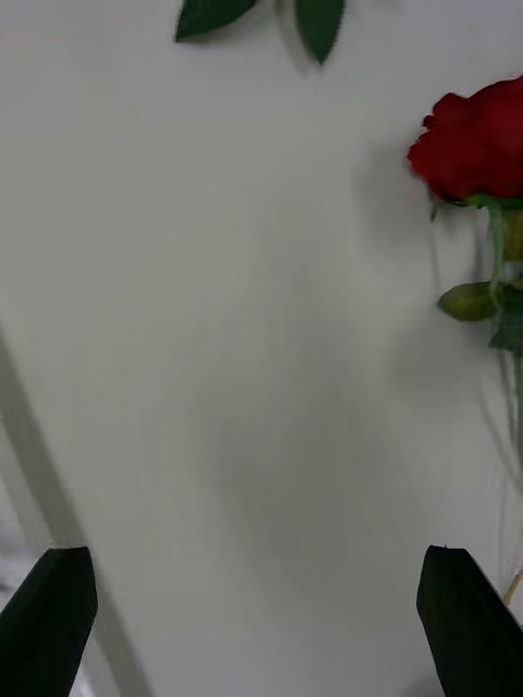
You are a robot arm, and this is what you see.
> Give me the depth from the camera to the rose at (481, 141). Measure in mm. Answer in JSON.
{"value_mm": 239}
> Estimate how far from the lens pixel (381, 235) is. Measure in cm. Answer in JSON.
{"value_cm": 29.4}
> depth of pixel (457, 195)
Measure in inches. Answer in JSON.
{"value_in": 10.6}
